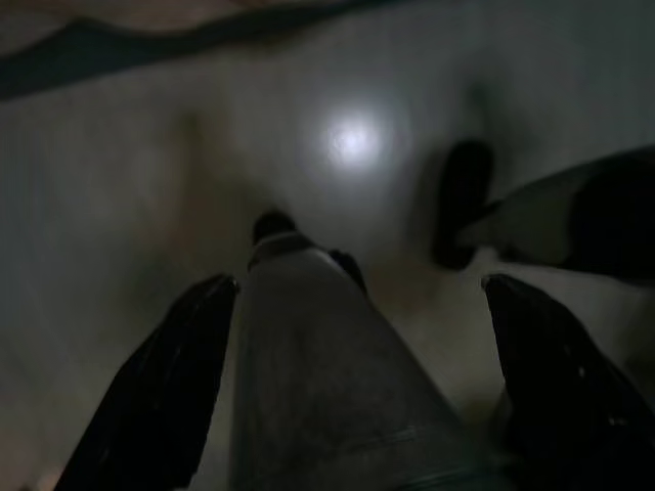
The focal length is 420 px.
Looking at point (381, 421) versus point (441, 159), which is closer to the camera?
point (381, 421)

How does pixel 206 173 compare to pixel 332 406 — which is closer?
pixel 332 406

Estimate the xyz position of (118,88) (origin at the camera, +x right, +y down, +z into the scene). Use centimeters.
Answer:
(-25.8, -18.9, 50.1)

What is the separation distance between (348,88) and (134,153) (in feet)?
0.941

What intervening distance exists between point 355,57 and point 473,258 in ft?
1.067

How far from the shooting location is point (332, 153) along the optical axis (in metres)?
0.559

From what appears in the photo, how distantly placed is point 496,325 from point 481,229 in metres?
0.401

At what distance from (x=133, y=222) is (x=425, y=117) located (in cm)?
41.4

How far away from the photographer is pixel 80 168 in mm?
517

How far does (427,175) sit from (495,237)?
6.98 inches

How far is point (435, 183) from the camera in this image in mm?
590

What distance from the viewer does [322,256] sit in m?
0.306

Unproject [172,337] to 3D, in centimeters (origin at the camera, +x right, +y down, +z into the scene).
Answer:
(-3.1, 1.8, 8.0)

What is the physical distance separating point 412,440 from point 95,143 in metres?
0.545

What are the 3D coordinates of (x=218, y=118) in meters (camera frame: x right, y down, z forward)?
(-0.144, -0.161, 0.531)

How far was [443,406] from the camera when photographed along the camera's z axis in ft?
0.392

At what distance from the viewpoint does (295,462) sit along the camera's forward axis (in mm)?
102

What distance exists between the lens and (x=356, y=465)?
0.097 meters

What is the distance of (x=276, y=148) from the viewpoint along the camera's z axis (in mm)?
551

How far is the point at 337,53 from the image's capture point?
0.532 meters

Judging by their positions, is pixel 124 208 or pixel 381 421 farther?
pixel 124 208
